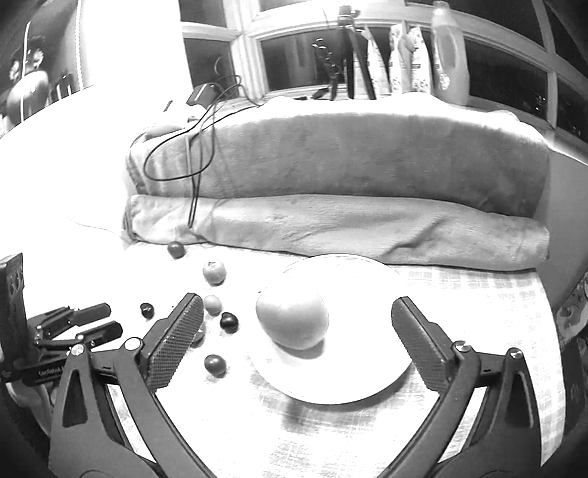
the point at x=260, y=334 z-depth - 0.217 m
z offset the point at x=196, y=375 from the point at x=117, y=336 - 0.051 m
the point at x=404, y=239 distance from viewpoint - 0.278 m
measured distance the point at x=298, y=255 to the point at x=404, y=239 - 0.158 m
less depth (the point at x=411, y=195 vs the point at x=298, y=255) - the point at x=411, y=195
